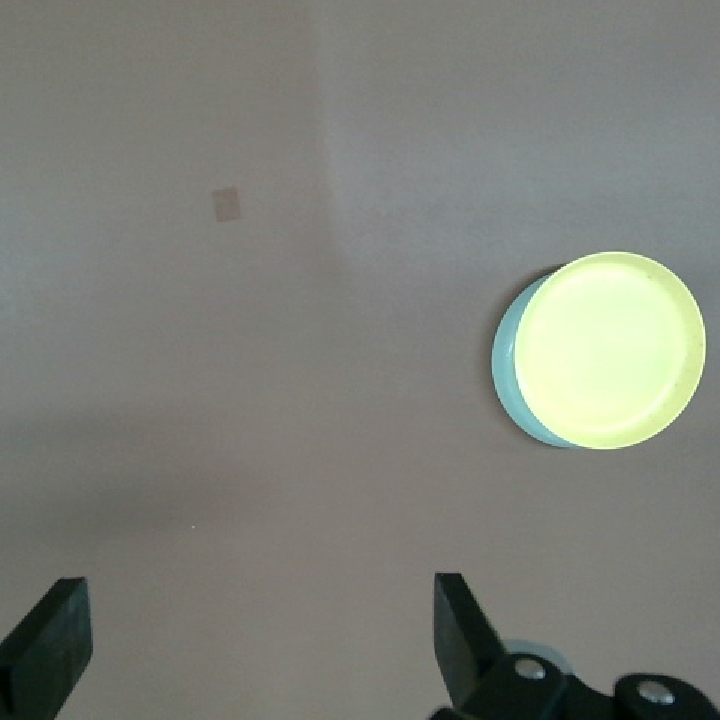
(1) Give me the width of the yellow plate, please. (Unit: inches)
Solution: 6.9
